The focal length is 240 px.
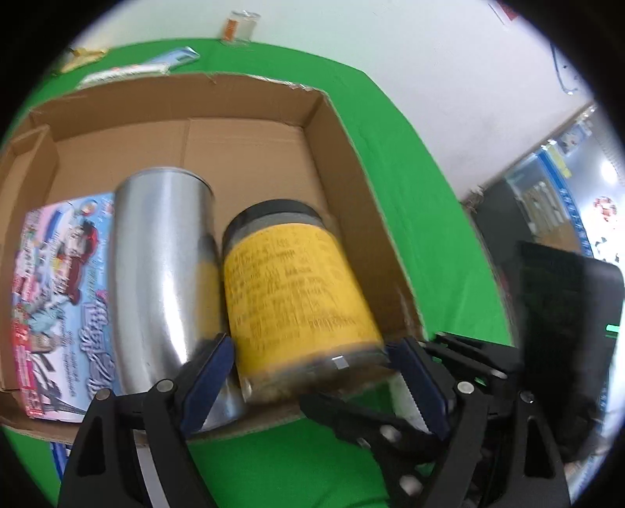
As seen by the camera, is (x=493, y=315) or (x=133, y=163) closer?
(x=133, y=163)

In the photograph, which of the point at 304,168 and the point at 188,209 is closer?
the point at 188,209

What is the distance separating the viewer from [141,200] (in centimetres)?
11.6

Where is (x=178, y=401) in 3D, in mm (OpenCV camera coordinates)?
(-48, 47, 64)

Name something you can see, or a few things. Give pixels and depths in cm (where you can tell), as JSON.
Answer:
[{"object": "small clear glass", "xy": [238, 27]}, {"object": "colourful flat printed box", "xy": [51, 293]}, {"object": "open cardboard box", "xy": [242, 113], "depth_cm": 28.9}, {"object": "steel tumbler", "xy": [156, 266], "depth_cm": 11.0}]

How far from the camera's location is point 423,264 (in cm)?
35.3

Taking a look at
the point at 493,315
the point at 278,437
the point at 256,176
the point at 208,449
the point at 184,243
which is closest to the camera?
the point at 184,243

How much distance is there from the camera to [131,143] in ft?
0.683

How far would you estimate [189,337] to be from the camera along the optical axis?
109 mm

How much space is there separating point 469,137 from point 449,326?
1497mm

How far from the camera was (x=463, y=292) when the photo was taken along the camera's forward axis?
1.250 ft

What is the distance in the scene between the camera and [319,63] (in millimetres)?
554

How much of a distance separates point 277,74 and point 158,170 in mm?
488

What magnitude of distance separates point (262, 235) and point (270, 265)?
0.074ft

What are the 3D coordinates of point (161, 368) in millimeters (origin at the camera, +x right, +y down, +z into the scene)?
(-76, 49, 93)

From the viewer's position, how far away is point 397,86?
2.537 ft

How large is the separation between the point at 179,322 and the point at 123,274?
0.146ft

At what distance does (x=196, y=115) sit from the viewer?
260mm
